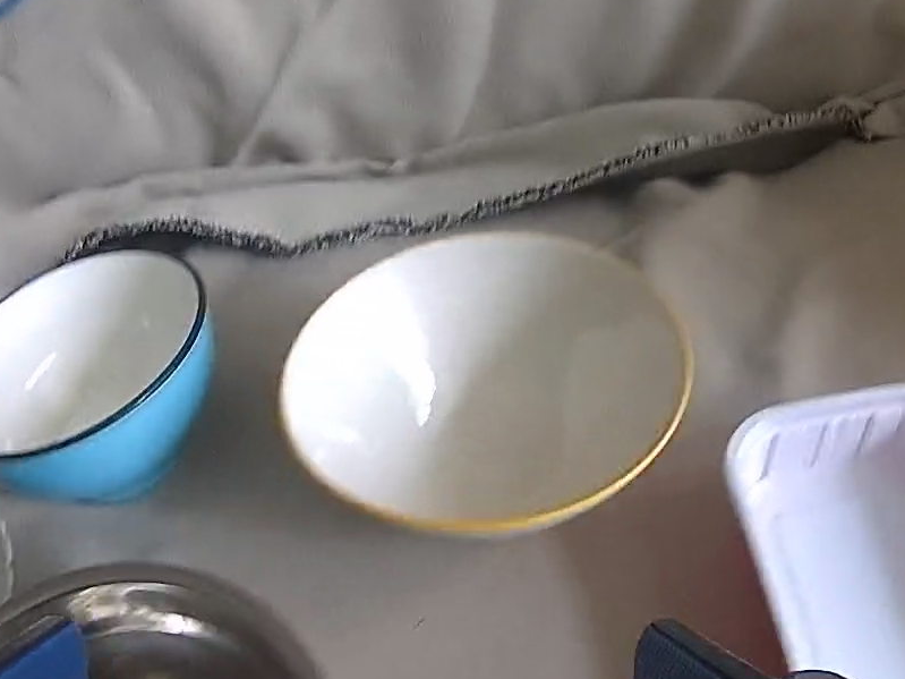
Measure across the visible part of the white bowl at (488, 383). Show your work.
Real size ≈ 15.2 cm
Edges: (282, 383), (691, 383)
Size in pixels = 691 - 282 = 409 px
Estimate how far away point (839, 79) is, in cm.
48.9
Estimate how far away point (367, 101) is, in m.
0.53
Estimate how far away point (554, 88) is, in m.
0.53
